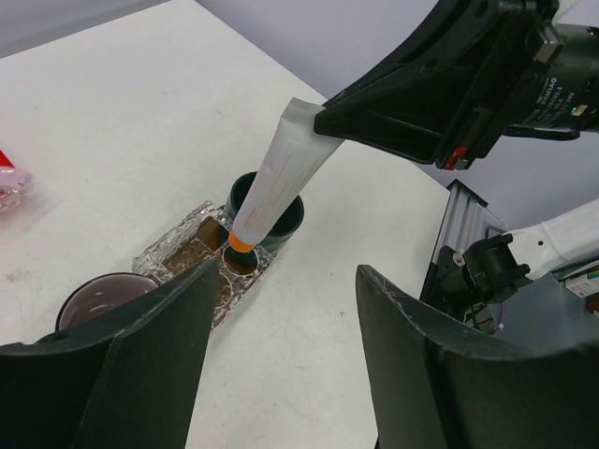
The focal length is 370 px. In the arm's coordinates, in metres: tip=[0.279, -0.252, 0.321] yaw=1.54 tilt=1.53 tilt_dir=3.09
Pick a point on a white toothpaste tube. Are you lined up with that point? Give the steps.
White toothpaste tube: at (298, 152)
Spot straight below the gripper: (174, 405)
Gap right in the image ~ 0.019 m
Gap up in the image ~ 0.117 m
Image right, in the arm's axes = (cos(yaw), sin(yaw)) = (cos(1.54), sin(1.54)) = (0.031, 1.000)
Image up, in the arm's axes = (-sin(yaw), cos(yaw)) = (-1.000, 0.031)
Move = gap right * image right + gap up * image up = 0.019 * (0.031, 1.000) + 0.117 * (-1.000, 0.031) = (-0.116, 0.023) m
New position = tip + move = (0.279, -0.252) + (-0.116, 0.023) = (0.163, -0.229) m
Length of the move = sqrt((-0.116)**2 + 0.023**2) = 0.118 m
Lined up (within 0.02 m)? 0.118 >= 0.02, so no
